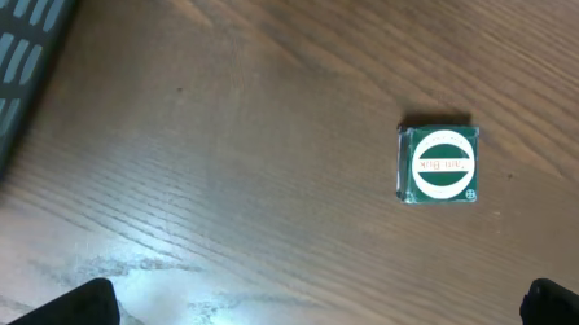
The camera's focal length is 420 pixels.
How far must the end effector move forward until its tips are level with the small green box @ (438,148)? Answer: 24.0 cm or so.
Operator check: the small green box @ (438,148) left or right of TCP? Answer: Right for the small green box @ (438,148).
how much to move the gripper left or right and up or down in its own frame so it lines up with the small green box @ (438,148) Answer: It's 10.0 cm to the right and 7.2 cm down in the gripper's frame.
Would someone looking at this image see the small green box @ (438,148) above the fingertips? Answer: Yes.
